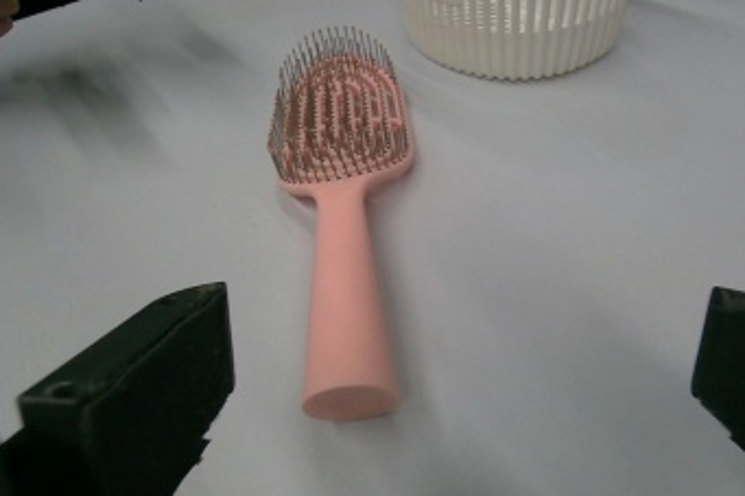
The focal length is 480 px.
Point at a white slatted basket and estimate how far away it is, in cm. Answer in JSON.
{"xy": [497, 38], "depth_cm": 26.3}
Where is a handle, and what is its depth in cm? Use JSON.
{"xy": [352, 392], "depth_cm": 14.3}
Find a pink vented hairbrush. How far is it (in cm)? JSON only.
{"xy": [339, 143], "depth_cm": 24.1}
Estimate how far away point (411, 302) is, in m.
0.192
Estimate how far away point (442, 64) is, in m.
0.302
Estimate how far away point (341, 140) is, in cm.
24.3
